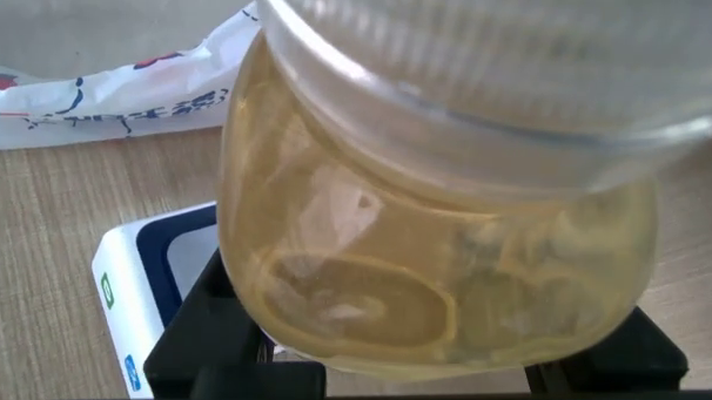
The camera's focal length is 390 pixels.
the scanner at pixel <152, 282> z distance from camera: 18.0 centimeters
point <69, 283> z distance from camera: 20.9 centimeters
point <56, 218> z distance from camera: 22.1 centimeters
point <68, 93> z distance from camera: 19.0 centimeters
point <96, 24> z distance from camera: 29.4 centimeters
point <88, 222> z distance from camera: 22.9 centimeters
